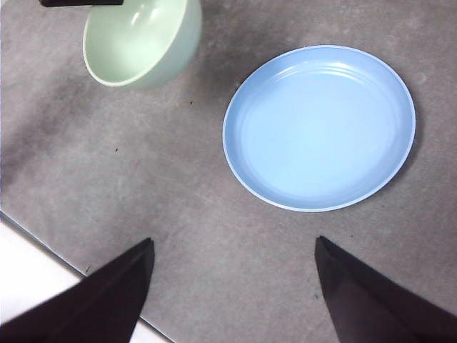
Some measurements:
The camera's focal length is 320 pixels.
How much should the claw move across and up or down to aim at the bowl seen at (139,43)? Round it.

Left by 11 cm, up by 7 cm.

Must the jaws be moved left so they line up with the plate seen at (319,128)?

No.

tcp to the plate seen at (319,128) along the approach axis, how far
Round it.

25 cm.

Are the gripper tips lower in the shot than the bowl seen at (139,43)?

Yes.

